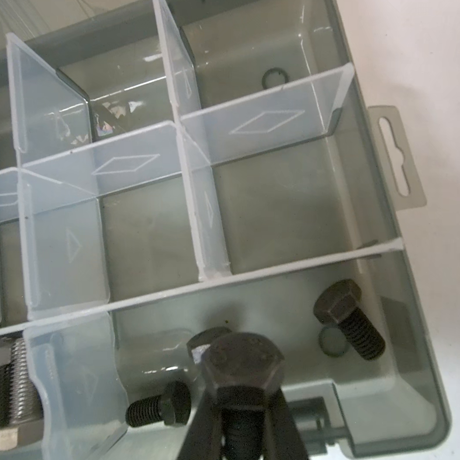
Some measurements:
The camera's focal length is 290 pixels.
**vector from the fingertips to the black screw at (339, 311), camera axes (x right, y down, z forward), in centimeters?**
[4.6, -1.6, 4.2]

